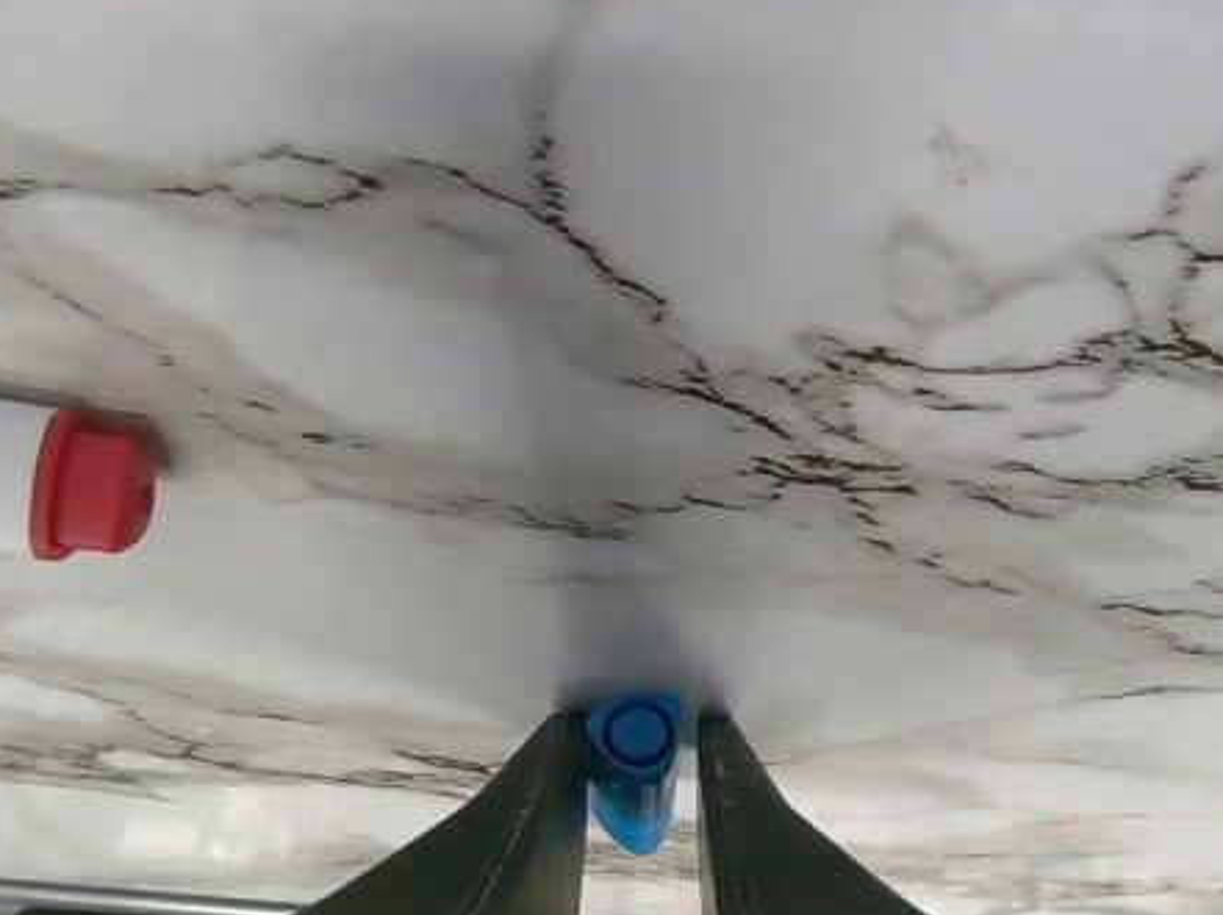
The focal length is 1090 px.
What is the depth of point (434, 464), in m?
0.100
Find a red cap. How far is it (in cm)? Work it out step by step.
Pixel: (98, 475)
Opposite edges: (92, 422), (92, 550)
Span in pixels = 550 - 422 = 128 px
Physical span: about 1.1 cm
Distance from the camera = focal length * physical span / span in pixels = 1090 * 1.1 / 128 = 9.4 cm
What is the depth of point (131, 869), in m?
0.235
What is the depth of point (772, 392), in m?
0.089
